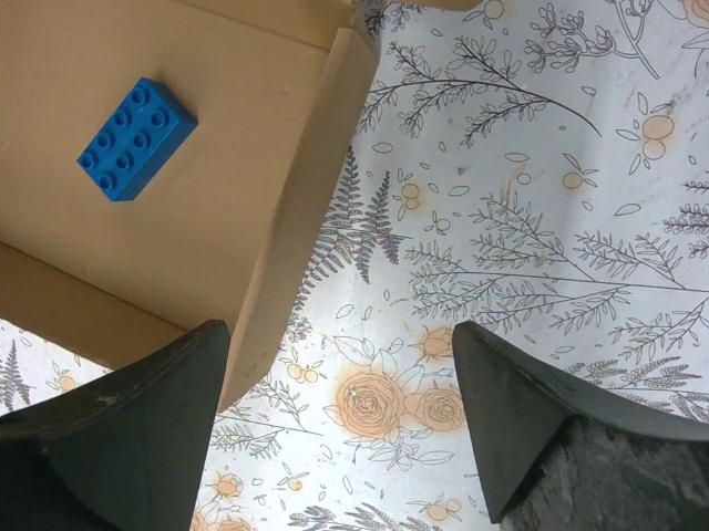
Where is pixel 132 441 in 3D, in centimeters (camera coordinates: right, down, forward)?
(-3.9, 3.1, 8.1)

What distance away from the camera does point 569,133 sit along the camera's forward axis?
0.23 meters

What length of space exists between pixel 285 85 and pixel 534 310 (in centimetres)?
17.7

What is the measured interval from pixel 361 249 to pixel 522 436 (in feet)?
0.58

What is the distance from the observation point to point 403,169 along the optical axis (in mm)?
252

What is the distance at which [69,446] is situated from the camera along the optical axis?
0.06 meters

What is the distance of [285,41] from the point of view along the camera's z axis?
251 millimetres

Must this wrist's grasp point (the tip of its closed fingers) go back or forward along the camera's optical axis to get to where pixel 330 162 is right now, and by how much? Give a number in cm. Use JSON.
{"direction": "forward", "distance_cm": 8.3}

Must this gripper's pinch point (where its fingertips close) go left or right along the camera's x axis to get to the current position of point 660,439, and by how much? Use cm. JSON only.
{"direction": "right", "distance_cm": 3.9}

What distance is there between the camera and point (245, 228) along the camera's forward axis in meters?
0.28

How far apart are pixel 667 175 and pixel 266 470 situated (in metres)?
0.28

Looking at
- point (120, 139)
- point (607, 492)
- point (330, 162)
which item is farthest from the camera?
point (120, 139)

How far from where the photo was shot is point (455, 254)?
254 mm

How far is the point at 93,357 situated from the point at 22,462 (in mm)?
229

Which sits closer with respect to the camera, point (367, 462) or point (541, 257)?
point (541, 257)

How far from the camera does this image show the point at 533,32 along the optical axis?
22.8 cm

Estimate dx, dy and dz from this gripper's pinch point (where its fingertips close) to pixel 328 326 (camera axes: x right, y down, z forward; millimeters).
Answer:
(-11, 16, 128)

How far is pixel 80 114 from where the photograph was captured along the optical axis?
0.28 m

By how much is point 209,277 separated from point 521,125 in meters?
0.19

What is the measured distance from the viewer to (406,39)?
240 mm

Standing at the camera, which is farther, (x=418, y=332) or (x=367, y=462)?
(x=367, y=462)

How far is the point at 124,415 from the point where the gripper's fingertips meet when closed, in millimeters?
79

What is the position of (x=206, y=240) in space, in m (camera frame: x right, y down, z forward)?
(-0.088, -0.015, 0.282)

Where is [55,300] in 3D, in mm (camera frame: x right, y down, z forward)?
(-181, 21, 284)

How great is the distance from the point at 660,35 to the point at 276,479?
0.32m

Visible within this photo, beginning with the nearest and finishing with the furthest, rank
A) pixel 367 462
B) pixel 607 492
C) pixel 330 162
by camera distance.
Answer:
pixel 607 492 < pixel 330 162 < pixel 367 462

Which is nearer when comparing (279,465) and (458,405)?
(458,405)
